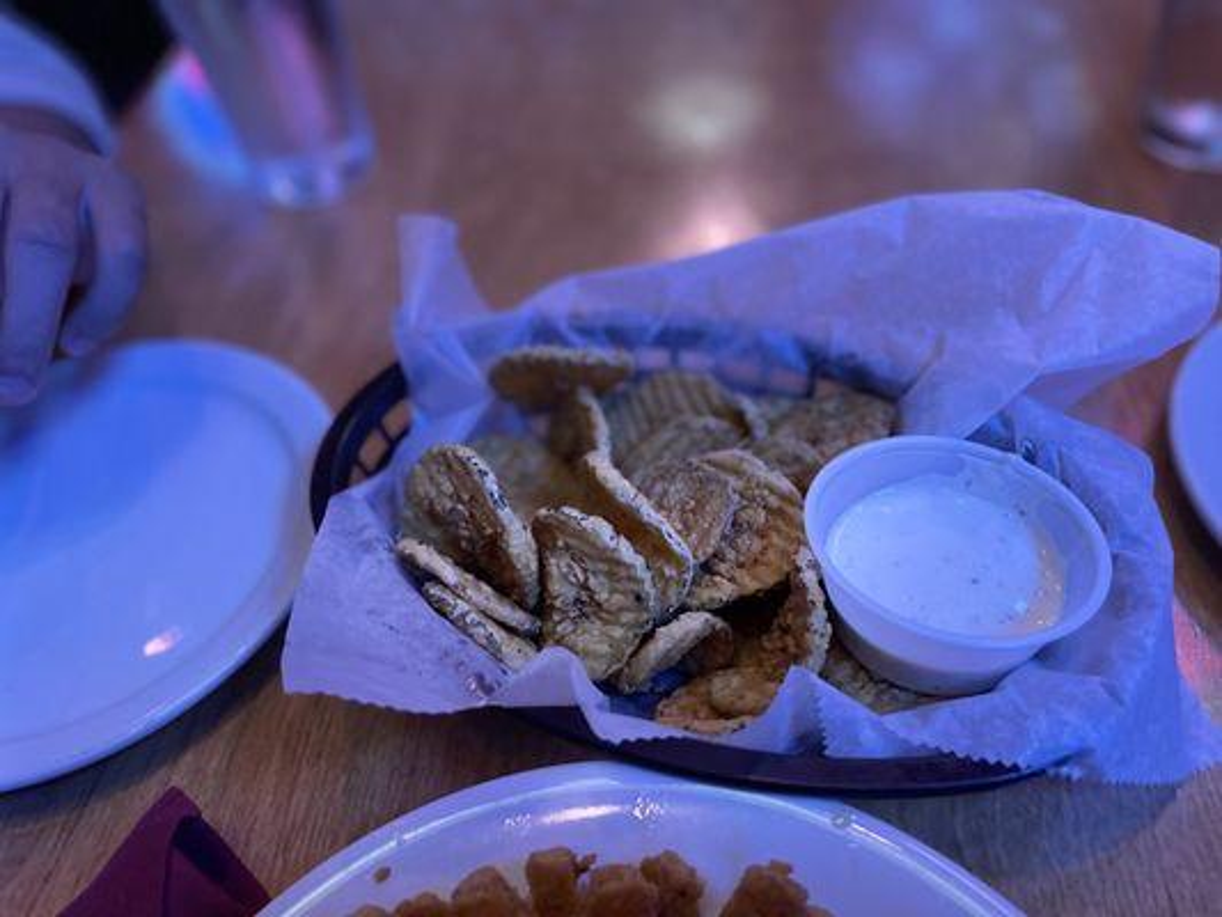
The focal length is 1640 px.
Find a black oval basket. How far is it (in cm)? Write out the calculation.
Location: (688, 757)
Endpoints: (324, 441), (998, 785)
Apparent span = √((998 − 324)² + (785 − 441)²) = 757 px
Actual span ≈ 17.3 cm
Distance = focal length × actual span ÷ apparent span = 1640 × 17.3 ÷ 757 = 37.5 cm
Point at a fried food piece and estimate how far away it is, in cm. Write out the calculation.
Location: (592, 590)
Endpoints: (565, 507), (617, 668)
Apparent span = √((617 − 565)² + (668 − 507)²) = 169 px
Actual span ≈ 4.2 cm
Distance = focal length × actual span ÷ apparent span = 1640 × 4.2 ÷ 169 = 40.8 cm
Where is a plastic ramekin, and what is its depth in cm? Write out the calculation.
Location: (922, 640)
Endpoints: (805, 523), (1101, 604)
Apparent span = √((1101 − 805)² + (604 − 523)²) = 307 px
Actual span ≈ 7.5 cm
Distance = focal length × actual span ÷ apparent span = 1640 × 7.5 ÷ 307 = 40.1 cm
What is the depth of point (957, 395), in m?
0.447
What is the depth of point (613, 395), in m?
0.496
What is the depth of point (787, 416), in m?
0.479
